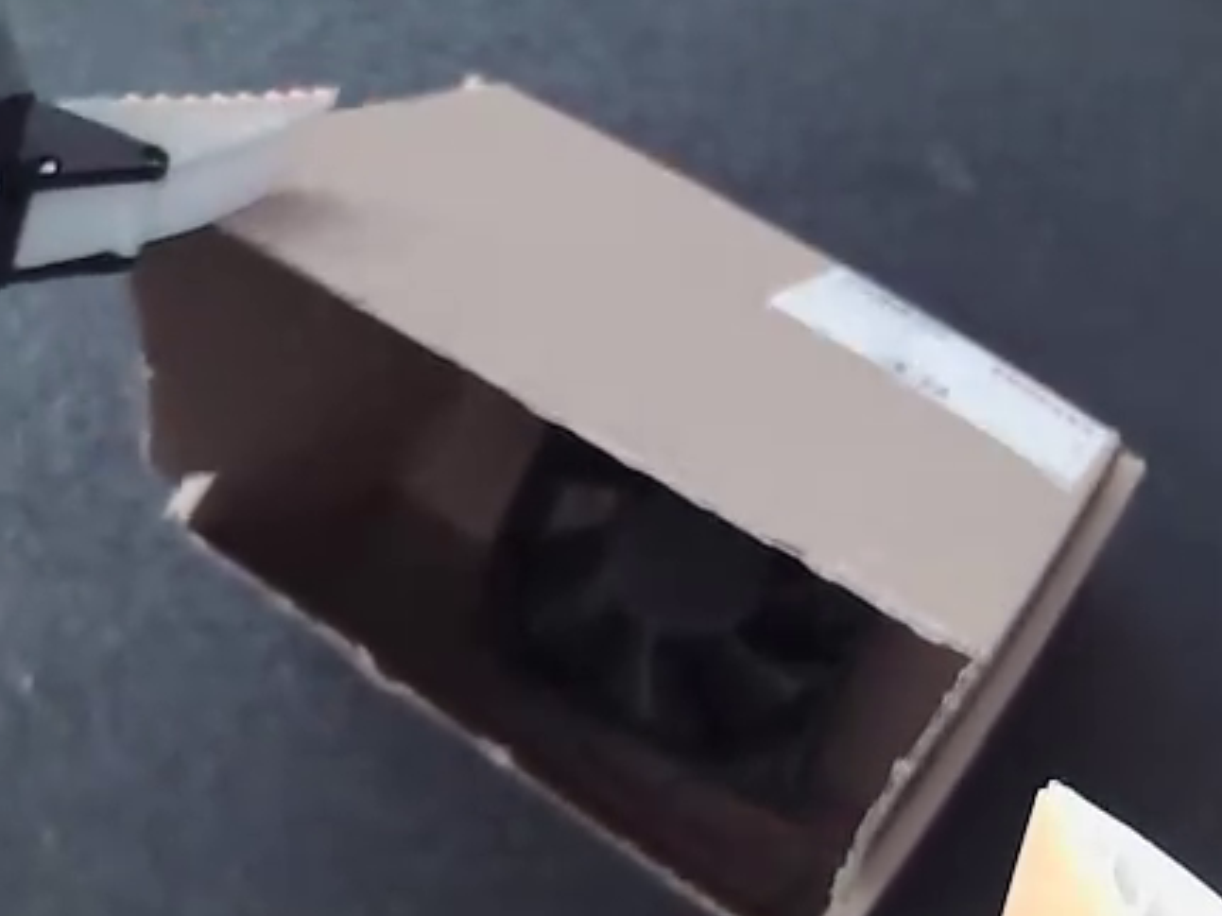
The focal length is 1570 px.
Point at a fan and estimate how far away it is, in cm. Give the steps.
Position in the image: (645, 605)
Opposite edges: (502, 528), (824, 708)
Span in pixels = √((824 − 502)² + (708 − 528)²) = 369 px
True span ≈ 9.1 cm
Depth = focal length × true span / span in pixels = 1570 × 9.1 / 369 = 38.7 cm
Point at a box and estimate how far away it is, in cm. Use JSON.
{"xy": [469, 276], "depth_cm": 27.6}
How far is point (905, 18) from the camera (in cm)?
41.8
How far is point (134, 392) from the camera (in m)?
0.455
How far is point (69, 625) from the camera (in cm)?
44.6
